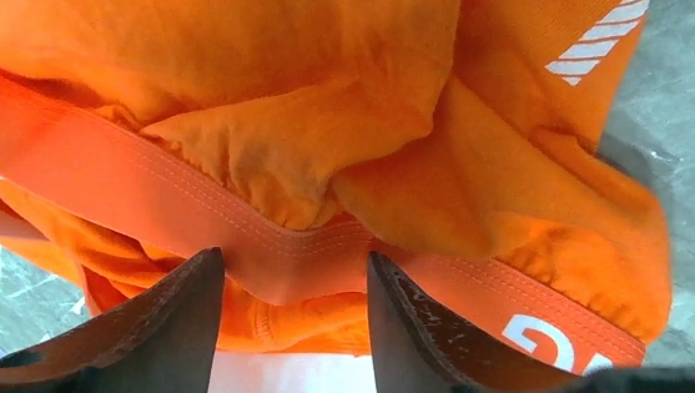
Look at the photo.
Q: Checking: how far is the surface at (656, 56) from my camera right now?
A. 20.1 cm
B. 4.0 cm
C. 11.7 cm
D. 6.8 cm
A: C
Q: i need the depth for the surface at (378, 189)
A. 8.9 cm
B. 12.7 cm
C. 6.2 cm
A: B
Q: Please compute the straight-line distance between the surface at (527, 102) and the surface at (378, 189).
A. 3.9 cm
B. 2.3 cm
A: A
